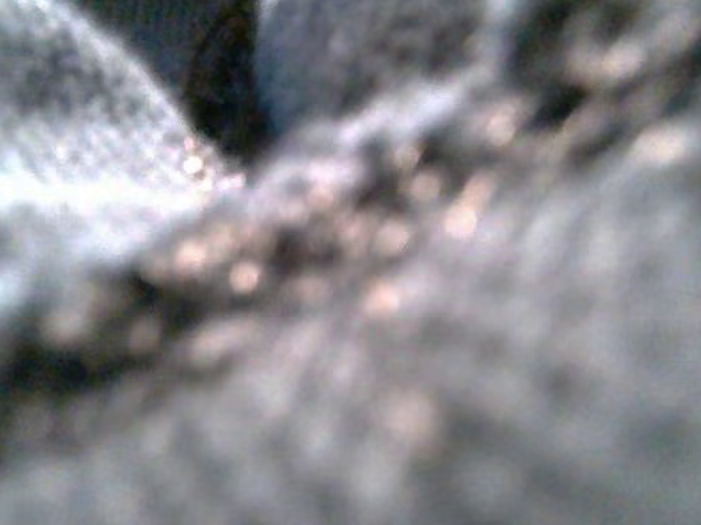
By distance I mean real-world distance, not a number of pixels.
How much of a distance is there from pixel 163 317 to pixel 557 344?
1.68 inches

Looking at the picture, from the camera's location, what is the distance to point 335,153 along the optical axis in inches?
2.61

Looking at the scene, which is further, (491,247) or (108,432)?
(491,247)

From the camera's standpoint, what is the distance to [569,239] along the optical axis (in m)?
0.066

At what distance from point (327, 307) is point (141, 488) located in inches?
1.16

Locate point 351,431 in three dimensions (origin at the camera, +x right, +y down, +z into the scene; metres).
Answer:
(0.000, 0.020, 0.063)

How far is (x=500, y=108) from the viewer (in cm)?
6.3

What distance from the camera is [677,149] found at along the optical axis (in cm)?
6.6

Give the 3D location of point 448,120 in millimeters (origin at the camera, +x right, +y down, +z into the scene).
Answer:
(12, -17, 64)

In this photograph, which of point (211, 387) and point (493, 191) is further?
point (493, 191)

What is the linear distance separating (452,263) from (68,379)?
0.148 ft

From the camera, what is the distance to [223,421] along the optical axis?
64mm

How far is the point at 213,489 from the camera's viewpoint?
61mm

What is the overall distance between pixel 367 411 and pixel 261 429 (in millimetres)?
13

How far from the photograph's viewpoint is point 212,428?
0.063 meters

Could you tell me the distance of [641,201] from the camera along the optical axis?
0.064 metres

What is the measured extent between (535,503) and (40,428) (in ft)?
0.159

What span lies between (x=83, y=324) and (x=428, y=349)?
3.8 cm

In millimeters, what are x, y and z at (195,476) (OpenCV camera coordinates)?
(-18, 24, 62)

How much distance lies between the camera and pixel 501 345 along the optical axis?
2.48 inches
